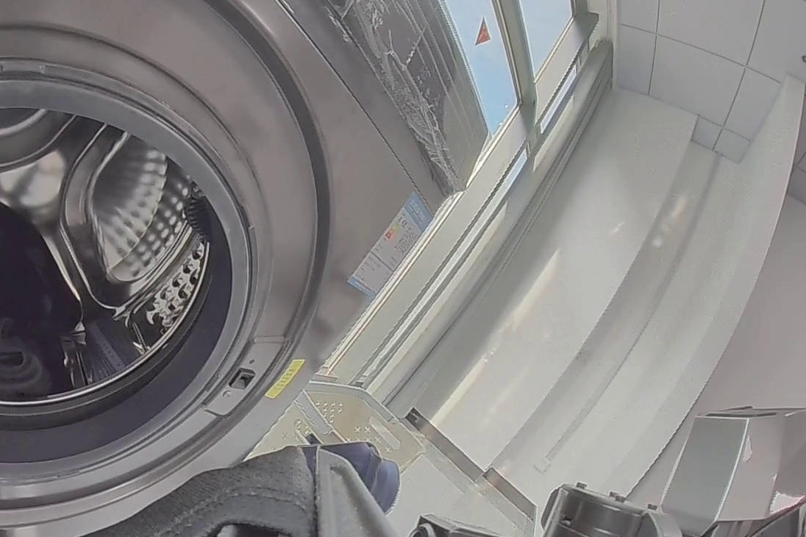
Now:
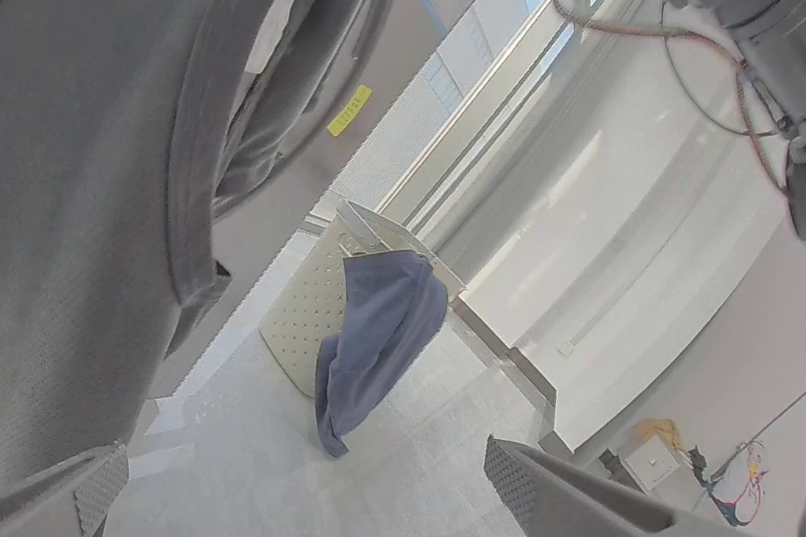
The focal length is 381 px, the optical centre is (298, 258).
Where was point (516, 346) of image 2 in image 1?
[492, 468]
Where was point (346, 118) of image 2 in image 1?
[282, 384]
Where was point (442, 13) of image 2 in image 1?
[370, 284]
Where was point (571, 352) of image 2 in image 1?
[548, 467]
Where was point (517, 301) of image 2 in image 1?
[488, 424]
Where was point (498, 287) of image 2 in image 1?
[468, 412]
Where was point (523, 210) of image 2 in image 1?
[488, 333]
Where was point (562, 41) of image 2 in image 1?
[516, 169]
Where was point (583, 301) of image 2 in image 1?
[555, 416]
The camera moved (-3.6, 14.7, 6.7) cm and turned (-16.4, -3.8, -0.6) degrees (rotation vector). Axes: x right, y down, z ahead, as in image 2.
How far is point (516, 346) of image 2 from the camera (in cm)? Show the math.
Same point in image 1: (492, 468)
Lens distortion: too large to triangulate
Depth: about 215.1 cm
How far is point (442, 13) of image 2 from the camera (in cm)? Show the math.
Same point in image 1: (370, 284)
Lens distortion: too large to triangulate
Depth: about 30.8 cm
